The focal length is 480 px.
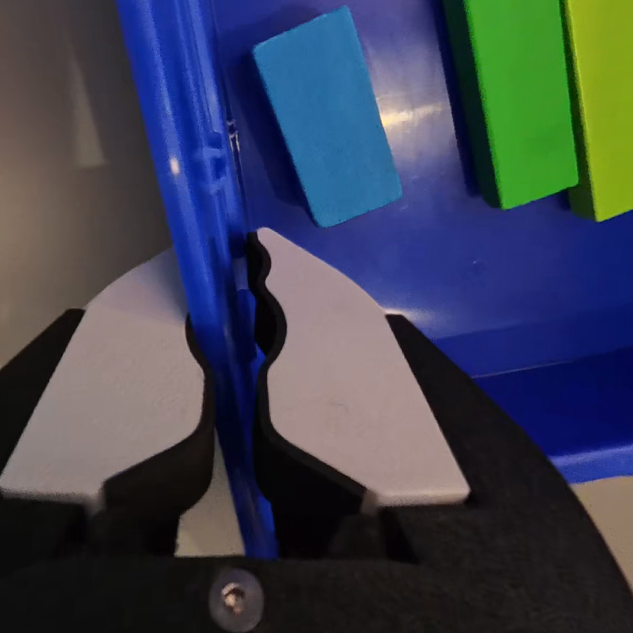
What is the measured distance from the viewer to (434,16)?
0.16 m

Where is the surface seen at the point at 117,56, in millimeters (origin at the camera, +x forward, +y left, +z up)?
(147, 69, 90)

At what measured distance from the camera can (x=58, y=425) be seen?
0.07 meters

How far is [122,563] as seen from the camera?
53 mm

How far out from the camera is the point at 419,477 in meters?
0.07

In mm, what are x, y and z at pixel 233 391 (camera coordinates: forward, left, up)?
(109, 20, -16)

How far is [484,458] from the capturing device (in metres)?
0.08

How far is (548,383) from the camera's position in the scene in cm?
23.6

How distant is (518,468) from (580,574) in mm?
14

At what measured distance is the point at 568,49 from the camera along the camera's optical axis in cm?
16.7

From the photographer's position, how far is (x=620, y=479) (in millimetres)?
293

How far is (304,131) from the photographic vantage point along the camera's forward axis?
0.16 m

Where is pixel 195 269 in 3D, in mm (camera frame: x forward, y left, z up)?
(92, 25, 10)
